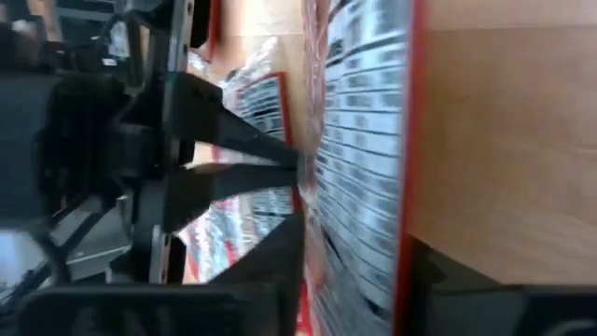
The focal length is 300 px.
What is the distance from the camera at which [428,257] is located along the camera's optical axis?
0.224ft

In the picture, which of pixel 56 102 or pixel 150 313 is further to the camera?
pixel 56 102

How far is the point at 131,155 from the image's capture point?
0.436 ft

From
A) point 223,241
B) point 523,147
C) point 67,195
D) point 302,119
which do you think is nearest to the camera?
point 523,147

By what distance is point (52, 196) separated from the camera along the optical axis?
0.103 metres

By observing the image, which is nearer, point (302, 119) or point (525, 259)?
point (525, 259)

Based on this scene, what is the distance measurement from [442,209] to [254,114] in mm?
122

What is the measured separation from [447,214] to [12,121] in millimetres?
144

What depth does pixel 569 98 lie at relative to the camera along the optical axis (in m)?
0.076

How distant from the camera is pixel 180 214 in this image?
0.472ft

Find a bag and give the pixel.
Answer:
[363,140]

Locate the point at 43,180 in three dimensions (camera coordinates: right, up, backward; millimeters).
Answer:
(-84, -3, -97)

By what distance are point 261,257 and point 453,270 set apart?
0.135 feet

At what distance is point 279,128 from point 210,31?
0.116 m

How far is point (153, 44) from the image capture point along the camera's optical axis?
0.140 meters

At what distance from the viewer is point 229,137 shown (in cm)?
14.9

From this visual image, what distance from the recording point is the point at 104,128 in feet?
0.432

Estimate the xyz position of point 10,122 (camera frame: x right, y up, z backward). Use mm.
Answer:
(-87, 14, -90)
